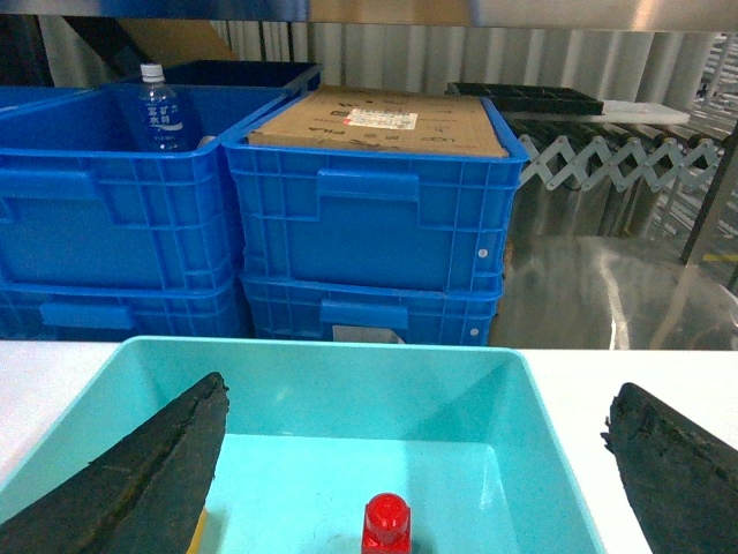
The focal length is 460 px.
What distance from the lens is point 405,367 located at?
1.207 ft

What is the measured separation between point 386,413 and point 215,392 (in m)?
0.314

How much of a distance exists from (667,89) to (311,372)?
2.102 metres

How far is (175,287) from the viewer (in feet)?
1.693

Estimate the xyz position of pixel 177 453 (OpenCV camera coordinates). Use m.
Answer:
(-0.033, 0.028, 0.077)

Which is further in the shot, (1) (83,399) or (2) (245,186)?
(2) (245,186)

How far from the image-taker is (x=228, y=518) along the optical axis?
0.339 meters

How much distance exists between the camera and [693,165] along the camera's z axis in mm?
1379

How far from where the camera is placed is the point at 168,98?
28.26 inches

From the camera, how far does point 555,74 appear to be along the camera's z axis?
178.2 centimetres

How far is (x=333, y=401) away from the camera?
386mm

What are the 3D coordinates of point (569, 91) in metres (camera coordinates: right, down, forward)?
(0.656, -0.669, 1.559)

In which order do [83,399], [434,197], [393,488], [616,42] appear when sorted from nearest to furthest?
[83,399] < [393,488] < [434,197] < [616,42]

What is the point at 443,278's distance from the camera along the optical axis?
1.732 feet

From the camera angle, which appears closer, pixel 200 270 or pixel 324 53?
pixel 200 270

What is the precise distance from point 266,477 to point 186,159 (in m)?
0.299

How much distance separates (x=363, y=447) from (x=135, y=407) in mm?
188

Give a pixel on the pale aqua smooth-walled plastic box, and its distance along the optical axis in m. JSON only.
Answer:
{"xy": [347, 382], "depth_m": 0.377}
